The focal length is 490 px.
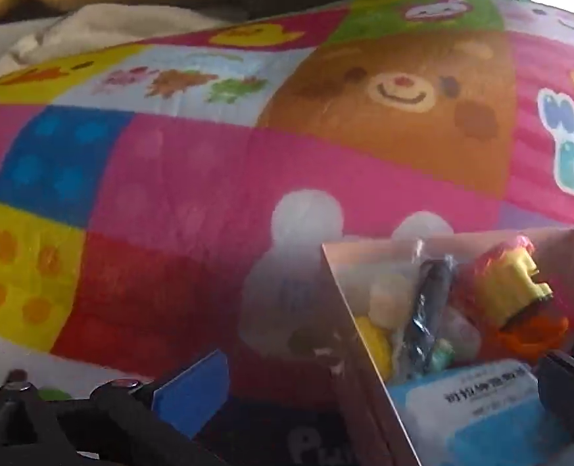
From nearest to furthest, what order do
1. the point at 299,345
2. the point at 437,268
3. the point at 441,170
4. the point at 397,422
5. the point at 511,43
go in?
the point at 397,422 < the point at 437,268 < the point at 299,345 < the point at 441,170 < the point at 511,43

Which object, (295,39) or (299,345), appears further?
(295,39)

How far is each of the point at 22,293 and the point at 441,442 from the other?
296 millimetres

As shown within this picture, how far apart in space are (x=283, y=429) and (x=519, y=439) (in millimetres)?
122

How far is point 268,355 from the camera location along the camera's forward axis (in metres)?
0.30

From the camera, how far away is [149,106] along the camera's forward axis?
35.8cm

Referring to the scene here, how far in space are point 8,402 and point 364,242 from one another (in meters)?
0.23

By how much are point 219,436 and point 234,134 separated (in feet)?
0.64

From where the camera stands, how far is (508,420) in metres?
0.19

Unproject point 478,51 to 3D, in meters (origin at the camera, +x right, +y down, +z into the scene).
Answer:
(0.163, -0.161, 0.387)

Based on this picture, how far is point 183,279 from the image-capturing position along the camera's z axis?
322mm

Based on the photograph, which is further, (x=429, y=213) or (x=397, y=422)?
(x=429, y=213)

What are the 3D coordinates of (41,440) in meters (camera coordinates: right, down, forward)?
(-0.045, 0.036, 0.074)

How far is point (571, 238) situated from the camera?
12.12 inches

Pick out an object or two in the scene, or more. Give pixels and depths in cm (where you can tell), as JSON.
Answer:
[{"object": "box", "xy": [360, 300]}, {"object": "patterned mat", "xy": [182, 194], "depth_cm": 32.5}]

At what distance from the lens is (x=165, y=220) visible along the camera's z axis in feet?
1.06

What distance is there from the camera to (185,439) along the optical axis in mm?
80

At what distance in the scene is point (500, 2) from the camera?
0.49 m
